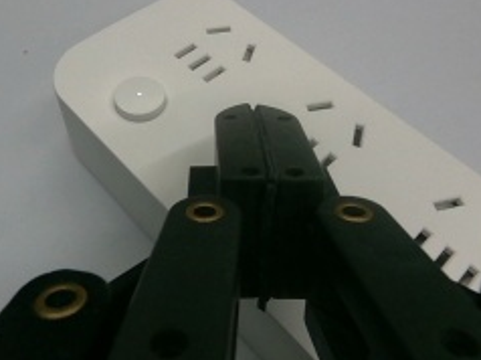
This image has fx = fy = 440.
Is the width of the round white button larger than 1.3 inches? Reply YES or NO.
NO
Which way sideways should the round white button move so that it sits halfway across the photo horizontally?
right
For the round white button at x=140, y=92 to reach the location of the power strip at x=188, y=59, what distances along the camera's left/right, up/down and forward/back are needed? In inches, please. Count right and up and forward as positive.
+0.5, +0.4, +0.4
